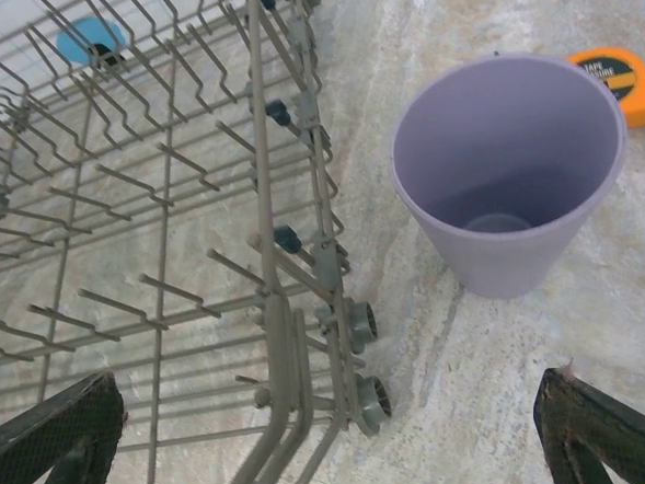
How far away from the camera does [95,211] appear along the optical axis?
429 millimetres

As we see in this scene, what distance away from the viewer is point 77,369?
364 mm

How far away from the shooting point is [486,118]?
209 millimetres

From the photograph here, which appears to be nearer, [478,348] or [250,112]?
[478,348]

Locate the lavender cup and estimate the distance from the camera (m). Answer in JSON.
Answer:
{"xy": [506, 181], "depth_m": 0.252}

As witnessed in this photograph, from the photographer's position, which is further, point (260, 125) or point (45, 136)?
point (45, 136)

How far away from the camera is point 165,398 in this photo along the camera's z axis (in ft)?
1.06

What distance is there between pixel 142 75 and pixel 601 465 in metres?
0.56

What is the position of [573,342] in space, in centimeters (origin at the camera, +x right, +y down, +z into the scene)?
(14.3, 5.7, 24.4)

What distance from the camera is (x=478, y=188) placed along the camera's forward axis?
26.1 cm

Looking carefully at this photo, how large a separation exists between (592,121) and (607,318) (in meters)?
0.13

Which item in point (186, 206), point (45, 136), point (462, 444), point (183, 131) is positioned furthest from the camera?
point (45, 136)

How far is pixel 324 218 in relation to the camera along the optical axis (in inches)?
9.36

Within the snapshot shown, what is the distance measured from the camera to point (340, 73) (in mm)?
391

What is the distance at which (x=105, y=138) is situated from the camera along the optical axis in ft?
1.57

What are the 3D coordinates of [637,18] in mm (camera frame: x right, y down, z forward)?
(229, -163, 308)

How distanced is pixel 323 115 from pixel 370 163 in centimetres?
7.3

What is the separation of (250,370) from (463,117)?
0.22 metres
